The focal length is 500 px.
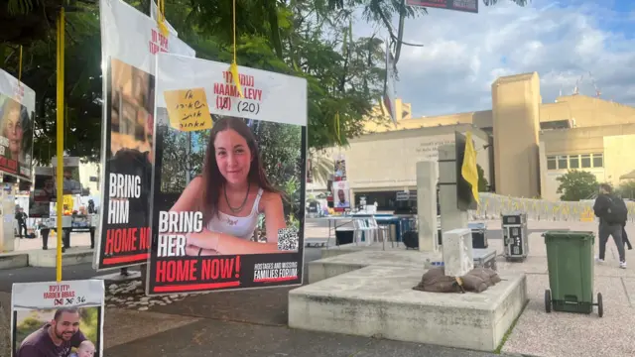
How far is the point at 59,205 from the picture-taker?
11.3ft

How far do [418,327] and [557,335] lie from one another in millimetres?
1576

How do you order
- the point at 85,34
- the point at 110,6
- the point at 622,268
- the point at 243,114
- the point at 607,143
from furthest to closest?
the point at 607,143, the point at 622,268, the point at 85,34, the point at 243,114, the point at 110,6

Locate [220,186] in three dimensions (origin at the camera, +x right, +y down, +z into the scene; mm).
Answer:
(-850, 74, 4434)

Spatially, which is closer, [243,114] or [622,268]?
[243,114]

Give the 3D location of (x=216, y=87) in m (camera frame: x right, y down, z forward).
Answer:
(-0.84, -0.76, 4.22)

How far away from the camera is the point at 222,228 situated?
14.7 ft

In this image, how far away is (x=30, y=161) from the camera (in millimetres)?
6496

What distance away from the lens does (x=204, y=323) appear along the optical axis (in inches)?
256

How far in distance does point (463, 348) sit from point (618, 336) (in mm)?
1811

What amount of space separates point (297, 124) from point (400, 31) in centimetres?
274

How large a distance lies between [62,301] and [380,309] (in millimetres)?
3342

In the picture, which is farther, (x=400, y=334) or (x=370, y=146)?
(x=370, y=146)

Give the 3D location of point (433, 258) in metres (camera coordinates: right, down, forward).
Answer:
(2.13, 1.47, 9.30)

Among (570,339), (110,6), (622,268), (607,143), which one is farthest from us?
(607,143)

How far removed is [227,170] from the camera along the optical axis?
447 cm

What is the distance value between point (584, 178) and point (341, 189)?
51.4m

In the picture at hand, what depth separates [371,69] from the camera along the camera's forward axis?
47.7 feet

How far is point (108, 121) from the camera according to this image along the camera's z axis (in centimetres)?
386

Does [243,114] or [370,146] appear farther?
[370,146]

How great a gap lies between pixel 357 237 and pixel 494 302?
8656mm

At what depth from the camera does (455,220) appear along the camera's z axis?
962cm

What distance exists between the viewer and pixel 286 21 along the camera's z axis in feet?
25.4
